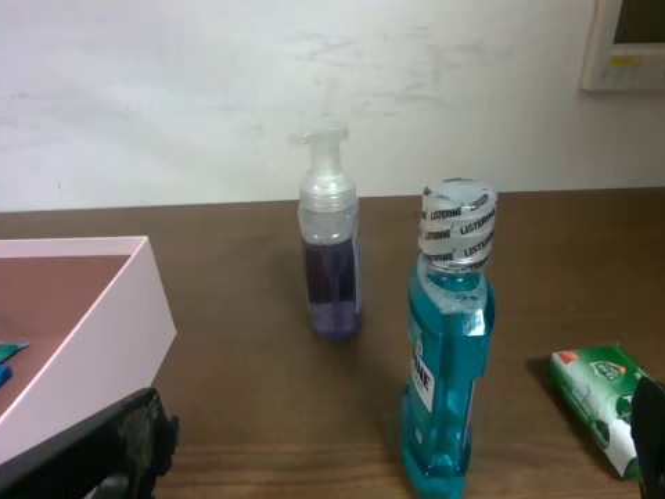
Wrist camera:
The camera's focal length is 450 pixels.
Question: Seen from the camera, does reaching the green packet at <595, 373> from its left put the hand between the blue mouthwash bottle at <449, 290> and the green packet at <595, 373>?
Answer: yes

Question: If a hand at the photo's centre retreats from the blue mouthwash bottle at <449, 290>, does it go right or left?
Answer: left

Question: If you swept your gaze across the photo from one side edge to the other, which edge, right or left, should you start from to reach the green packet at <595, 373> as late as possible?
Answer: left

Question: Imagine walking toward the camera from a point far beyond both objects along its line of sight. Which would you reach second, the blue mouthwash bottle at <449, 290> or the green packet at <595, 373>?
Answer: the blue mouthwash bottle

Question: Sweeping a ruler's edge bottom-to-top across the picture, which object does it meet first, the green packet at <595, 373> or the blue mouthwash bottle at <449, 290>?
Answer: the green packet

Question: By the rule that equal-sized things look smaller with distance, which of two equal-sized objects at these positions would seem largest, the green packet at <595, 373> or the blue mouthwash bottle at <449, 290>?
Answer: the blue mouthwash bottle

